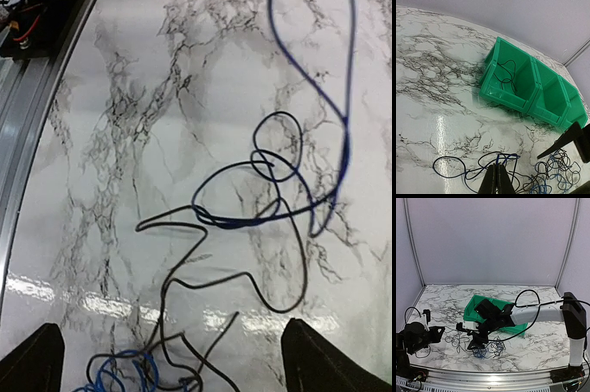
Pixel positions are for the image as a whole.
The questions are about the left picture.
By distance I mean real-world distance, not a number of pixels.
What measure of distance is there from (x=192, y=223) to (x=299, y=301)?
84mm

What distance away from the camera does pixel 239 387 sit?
0.15 m

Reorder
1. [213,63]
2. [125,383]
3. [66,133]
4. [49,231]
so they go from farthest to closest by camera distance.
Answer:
[213,63]
[66,133]
[49,231]
[125,383]

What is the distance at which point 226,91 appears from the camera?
0.22 metres

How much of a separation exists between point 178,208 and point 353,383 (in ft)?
0.47

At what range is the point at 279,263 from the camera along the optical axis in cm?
17.9

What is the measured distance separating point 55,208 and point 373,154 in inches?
9.34

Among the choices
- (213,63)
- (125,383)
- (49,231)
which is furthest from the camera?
(213,63)

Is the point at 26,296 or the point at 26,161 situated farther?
the point at 26,161

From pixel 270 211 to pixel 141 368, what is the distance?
127 mm

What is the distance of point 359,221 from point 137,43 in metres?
0.23

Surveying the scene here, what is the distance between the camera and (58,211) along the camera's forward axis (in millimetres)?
185

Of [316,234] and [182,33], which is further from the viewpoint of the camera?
[182,33]

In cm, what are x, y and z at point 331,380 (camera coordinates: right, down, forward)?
(3.8, 5.1, 6.6)

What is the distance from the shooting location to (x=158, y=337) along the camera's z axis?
163mm

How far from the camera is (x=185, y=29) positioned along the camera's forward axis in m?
0.24

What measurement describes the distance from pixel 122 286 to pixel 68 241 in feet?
0.15

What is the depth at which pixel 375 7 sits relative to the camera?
0.884ft

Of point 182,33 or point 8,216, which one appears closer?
point 8,216

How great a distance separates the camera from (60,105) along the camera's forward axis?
210 millimetres

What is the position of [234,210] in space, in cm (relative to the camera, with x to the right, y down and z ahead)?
(2.5, 0.9, 18.8)

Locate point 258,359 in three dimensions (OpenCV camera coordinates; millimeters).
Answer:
(40, 99, 160)

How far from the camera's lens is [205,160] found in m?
0.20
